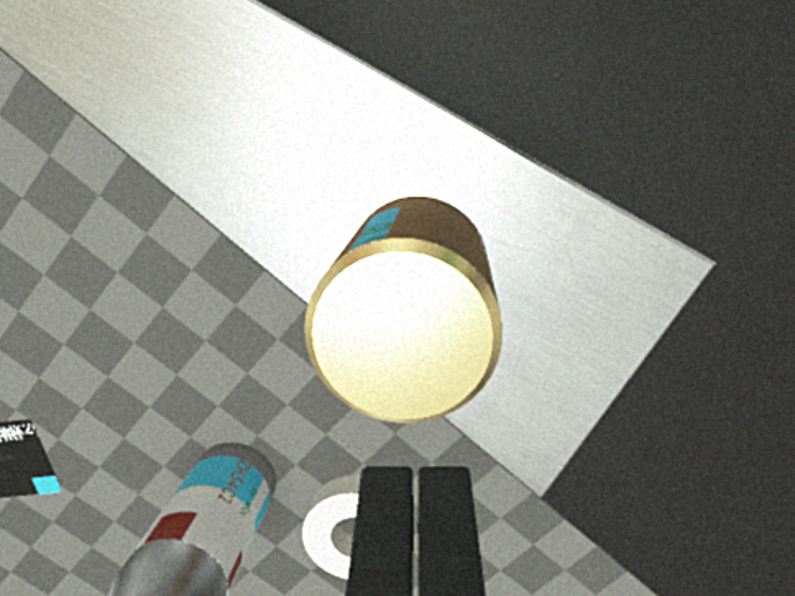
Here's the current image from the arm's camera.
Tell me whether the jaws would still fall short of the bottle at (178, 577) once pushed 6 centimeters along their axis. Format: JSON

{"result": true}

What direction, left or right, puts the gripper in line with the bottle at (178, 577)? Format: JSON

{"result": "left"}

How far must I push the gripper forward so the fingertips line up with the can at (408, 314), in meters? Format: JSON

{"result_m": 0.107}

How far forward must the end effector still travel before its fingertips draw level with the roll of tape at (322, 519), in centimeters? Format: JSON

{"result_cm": 18.6}

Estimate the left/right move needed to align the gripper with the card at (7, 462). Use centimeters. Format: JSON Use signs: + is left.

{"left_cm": 26.0}

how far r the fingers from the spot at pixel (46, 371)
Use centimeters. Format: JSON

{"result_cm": 32.6}

